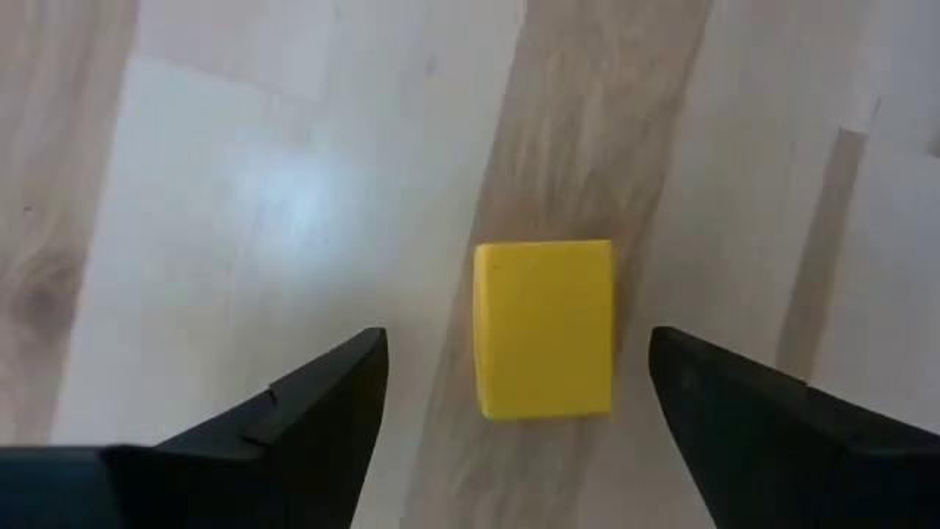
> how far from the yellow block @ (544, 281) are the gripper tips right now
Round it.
0.02m
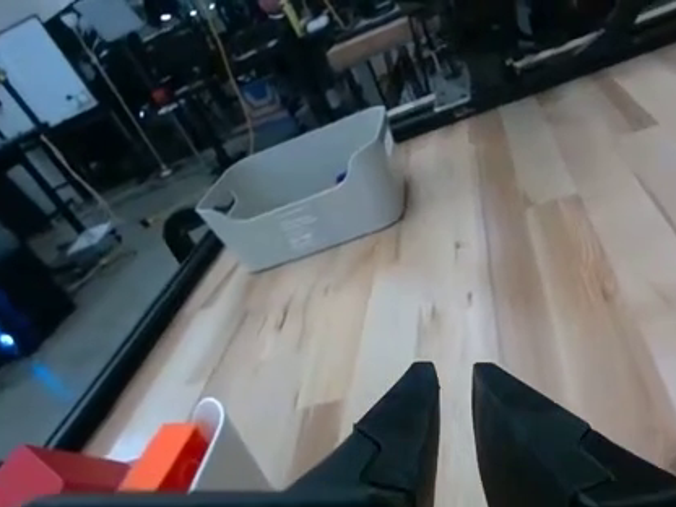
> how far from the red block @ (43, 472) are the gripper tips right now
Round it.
0.17m
